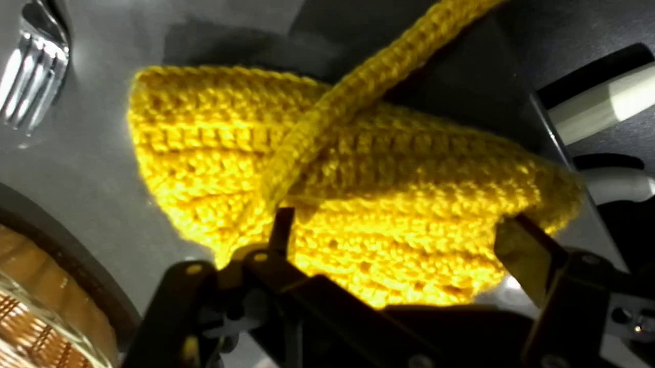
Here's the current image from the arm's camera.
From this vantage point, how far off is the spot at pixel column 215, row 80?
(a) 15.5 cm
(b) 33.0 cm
(a) 15.5 cm
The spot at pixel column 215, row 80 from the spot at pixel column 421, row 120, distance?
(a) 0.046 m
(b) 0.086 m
(b) 0.086 m
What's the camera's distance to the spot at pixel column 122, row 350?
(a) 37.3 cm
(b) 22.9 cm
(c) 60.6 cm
(a) 37.3 cm
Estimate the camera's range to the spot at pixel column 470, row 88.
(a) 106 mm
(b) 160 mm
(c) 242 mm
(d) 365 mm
(b) 160 mm
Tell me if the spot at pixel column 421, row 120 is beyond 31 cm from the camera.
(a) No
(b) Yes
(a) No
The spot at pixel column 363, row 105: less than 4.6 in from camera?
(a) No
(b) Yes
(a) No
